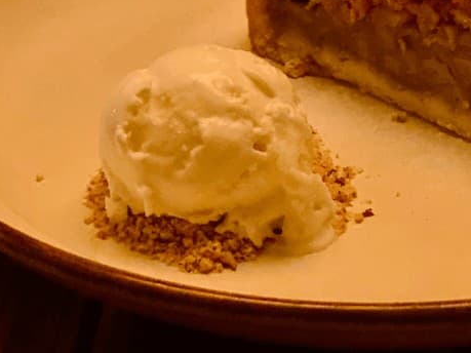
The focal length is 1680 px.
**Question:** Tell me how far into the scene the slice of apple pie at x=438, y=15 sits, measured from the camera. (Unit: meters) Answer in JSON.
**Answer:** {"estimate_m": 0.462}

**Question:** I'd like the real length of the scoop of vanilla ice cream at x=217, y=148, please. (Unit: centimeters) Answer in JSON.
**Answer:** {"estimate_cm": 6.0}

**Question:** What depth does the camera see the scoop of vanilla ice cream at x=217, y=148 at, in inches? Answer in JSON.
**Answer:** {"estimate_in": 15.9}

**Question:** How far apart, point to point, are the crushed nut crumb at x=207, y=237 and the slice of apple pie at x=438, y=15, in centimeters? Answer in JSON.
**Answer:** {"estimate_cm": 9.7}

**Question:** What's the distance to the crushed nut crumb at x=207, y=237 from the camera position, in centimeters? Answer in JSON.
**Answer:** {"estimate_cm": 40.5}

